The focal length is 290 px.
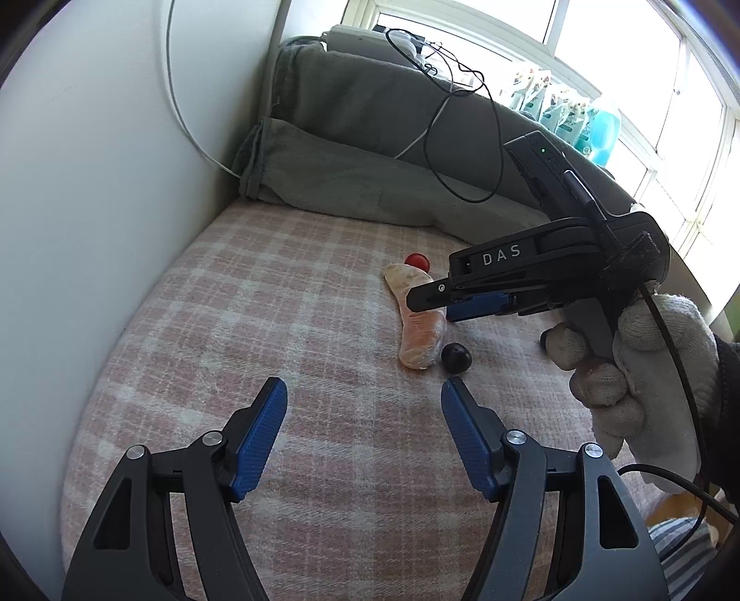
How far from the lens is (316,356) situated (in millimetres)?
180

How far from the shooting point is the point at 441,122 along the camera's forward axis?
0.985 ft

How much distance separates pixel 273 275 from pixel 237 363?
0.295 ft

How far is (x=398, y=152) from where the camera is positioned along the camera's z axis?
0.338m

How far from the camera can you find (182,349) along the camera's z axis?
0.508 feet

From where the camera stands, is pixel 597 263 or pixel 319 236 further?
pixel 319 236

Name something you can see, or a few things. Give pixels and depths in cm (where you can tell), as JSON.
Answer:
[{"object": "black cable", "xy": [463, 120]}, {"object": "white wall", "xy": [93, 185]}, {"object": "grey folded blanket", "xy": [370, 171], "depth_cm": 32.1}]

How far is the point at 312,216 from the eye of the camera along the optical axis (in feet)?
1.027

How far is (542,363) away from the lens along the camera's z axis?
0.234m

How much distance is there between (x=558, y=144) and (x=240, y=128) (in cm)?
43.3

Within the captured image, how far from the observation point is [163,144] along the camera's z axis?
0.498 feet

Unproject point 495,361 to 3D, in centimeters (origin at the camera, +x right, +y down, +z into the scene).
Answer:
(11.1, 4.6, 22.1)

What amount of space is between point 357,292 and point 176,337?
146 millimetres

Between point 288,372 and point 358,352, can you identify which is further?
point 358,352

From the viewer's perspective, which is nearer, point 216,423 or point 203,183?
point 216,423

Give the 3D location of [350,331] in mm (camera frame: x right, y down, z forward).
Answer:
(-10, 17, 203)

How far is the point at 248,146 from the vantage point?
0.265 meters

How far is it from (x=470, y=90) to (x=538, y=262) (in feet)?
0.999
